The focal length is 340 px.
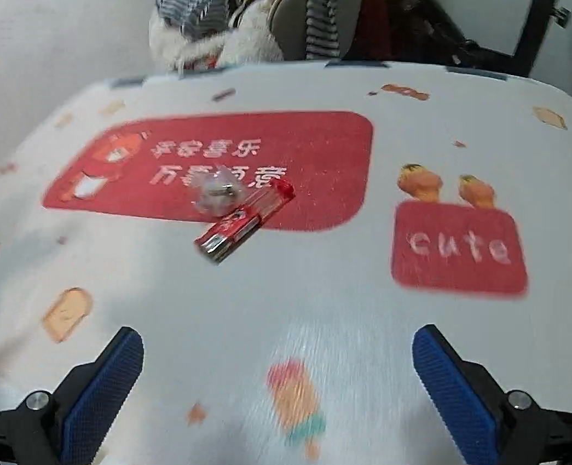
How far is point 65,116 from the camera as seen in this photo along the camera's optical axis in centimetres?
52.5

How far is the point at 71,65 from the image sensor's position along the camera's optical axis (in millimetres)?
857

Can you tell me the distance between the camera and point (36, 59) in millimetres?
770

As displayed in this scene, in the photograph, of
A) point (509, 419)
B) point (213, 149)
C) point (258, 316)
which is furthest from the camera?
point (213, 149)

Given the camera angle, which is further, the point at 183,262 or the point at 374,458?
the point at 183,262

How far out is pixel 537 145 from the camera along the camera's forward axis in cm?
26.4

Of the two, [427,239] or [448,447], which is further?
[427,239]

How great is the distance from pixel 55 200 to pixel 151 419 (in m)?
0.297

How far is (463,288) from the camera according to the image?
0.594ft

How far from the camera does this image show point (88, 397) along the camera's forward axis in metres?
0.068

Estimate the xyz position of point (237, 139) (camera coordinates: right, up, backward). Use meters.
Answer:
(-0.049, 0.096, -0.337)

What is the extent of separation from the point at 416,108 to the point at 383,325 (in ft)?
0.848

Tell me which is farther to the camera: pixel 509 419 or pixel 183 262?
pixel 183 262

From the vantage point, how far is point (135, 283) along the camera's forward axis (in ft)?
0.737

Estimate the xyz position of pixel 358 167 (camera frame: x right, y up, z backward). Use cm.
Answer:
(6.1, 5.4, -27.3)

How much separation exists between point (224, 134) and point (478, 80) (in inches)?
13.84

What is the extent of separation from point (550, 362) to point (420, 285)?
0.096 metres

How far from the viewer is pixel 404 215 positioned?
229mm

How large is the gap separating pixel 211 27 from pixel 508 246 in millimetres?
883

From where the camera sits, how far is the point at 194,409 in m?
0.158

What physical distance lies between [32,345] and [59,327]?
0.033m

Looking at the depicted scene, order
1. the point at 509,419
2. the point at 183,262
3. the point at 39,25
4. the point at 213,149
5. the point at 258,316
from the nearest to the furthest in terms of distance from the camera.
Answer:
the point at 509,419 < the point at 258,316 < the point at 183,262 < the point at 213,149 < the point at 39,25

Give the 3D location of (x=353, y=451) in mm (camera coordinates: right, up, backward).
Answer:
(32, -103, -133)
